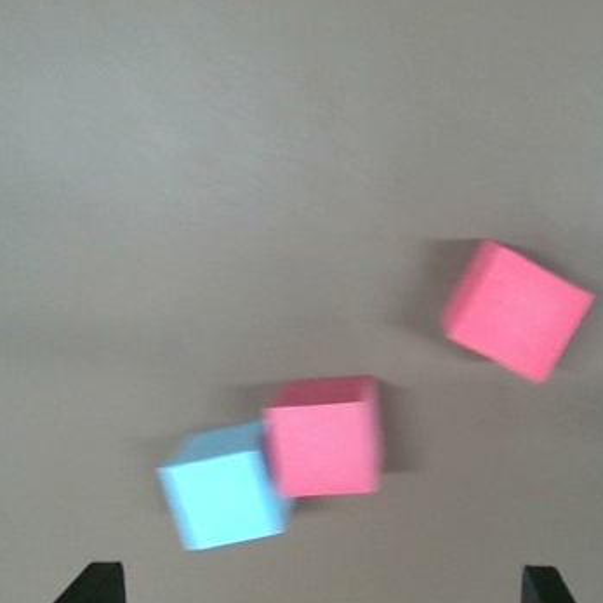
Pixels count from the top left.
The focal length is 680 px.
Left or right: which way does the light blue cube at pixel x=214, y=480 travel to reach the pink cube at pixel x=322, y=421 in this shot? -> right
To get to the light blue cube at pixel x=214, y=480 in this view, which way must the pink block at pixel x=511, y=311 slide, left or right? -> left
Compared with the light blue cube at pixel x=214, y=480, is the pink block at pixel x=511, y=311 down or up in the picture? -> up
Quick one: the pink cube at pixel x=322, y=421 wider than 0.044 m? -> yes
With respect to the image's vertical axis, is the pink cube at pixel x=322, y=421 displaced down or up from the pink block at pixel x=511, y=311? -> down
